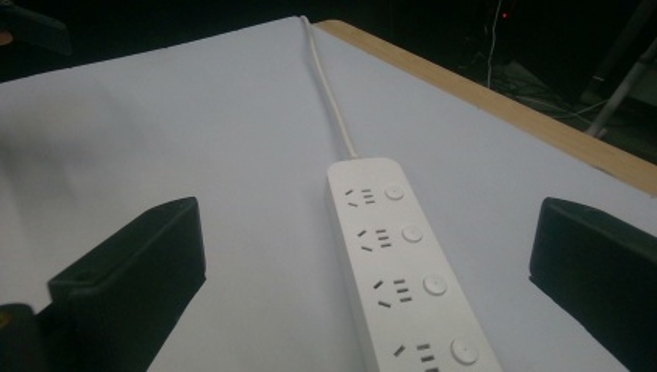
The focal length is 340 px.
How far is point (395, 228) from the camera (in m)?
0.25
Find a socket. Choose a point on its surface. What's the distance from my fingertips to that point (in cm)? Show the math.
Where the fingertips would meet: pixel (354, 205), depth ≈ 11.2 cm
Socket: pixel (420, 334), depth ≈ 19.5 cm
Forward = object depth - fingertip depth = 19.5 - 11.2 = 8.3 cm
Right of the fingertips ≈ 4.5 cm
Down from the fingertips ≈ 8.0 cm
Distance = sqrt(forward^2 + right^2 + down^2) = sqrt(8.3^2 + 4.5^2 + 8.0^2) = 12.4 cm
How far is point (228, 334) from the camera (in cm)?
22.1
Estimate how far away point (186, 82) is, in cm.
44.2
